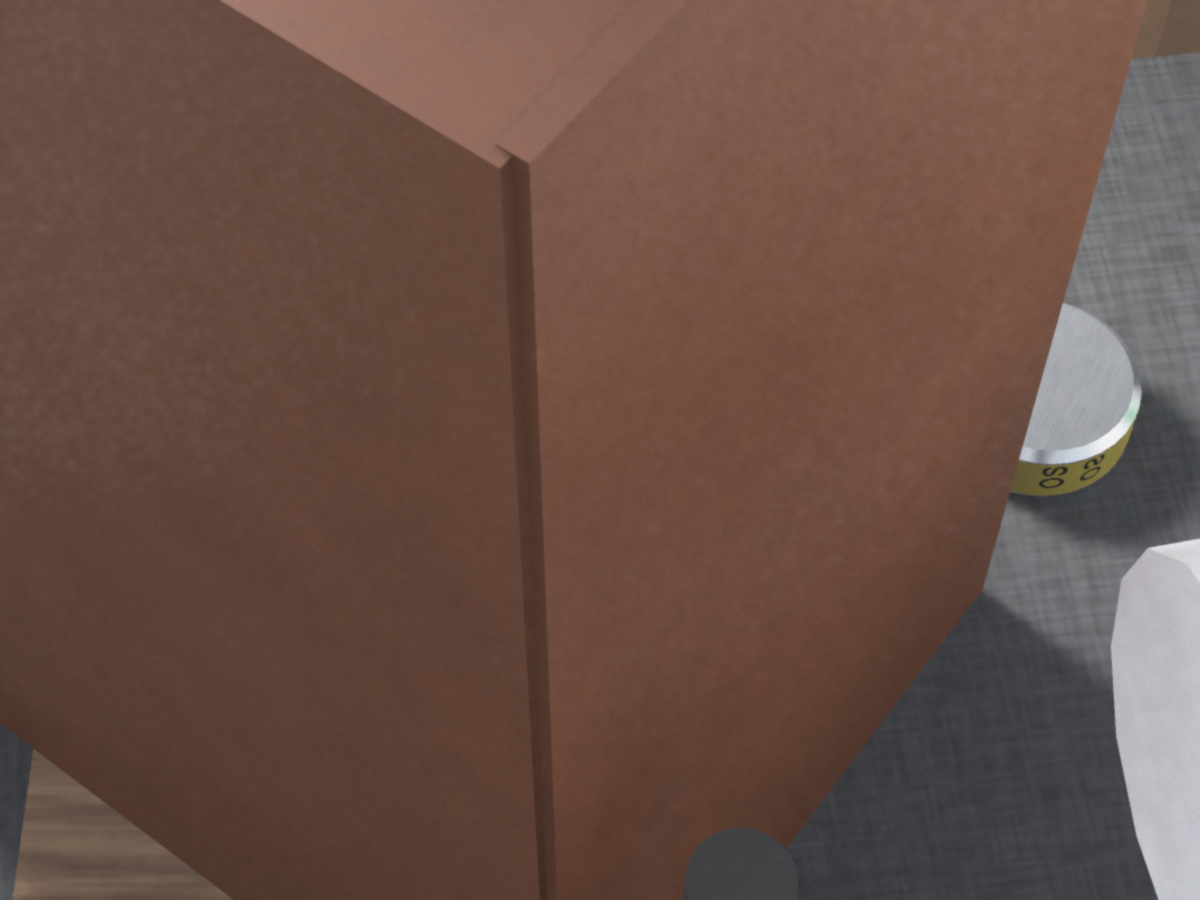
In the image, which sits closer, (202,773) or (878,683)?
(202,773)

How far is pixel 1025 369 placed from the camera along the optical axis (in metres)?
0.864

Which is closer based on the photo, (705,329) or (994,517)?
(705,329)

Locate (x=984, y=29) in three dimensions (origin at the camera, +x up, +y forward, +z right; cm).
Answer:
(10.3, 60.1, 9.4)

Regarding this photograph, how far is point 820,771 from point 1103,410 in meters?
0.214

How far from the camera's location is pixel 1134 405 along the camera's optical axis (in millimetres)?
1045

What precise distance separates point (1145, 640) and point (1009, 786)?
1.497ft

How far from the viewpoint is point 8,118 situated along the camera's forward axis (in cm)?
53.9

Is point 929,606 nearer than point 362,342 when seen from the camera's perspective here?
No

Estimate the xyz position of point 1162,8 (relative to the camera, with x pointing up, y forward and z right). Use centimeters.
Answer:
(27.7, 153.5, 35.3)

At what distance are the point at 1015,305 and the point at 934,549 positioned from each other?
0.135 m

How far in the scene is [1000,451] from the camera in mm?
906

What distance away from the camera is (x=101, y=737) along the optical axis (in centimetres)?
90.6

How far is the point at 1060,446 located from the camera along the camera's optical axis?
1.032 metres

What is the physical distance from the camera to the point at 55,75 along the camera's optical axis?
0.507m

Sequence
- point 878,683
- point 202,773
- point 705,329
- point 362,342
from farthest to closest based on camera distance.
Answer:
point 878,683, point 202,773, point 705,329, point 362,342

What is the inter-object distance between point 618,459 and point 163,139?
122mm

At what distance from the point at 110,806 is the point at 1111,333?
0.468 metres

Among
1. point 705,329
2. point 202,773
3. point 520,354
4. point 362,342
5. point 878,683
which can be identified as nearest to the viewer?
point 520,354

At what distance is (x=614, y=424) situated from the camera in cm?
52.7

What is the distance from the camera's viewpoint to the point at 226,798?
85.3cm

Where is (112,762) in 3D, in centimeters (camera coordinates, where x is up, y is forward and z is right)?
(-11.8, 92.4, -18.4)

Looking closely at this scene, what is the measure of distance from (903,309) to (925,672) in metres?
0.364
